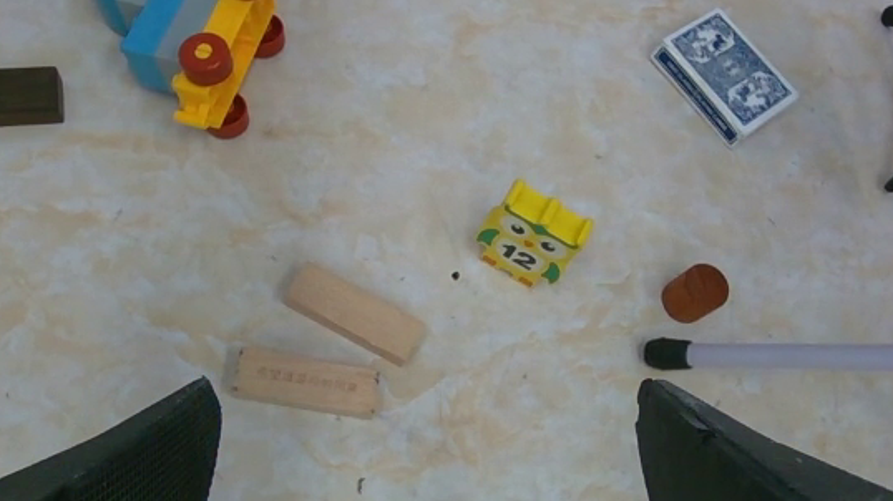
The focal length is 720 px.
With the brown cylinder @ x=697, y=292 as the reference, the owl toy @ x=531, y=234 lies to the left in the picture.
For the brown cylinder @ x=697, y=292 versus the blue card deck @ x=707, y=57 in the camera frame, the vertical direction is down.
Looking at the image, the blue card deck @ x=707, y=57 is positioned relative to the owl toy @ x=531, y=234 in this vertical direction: up.
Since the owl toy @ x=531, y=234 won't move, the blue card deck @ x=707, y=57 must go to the left in the image to meet it.
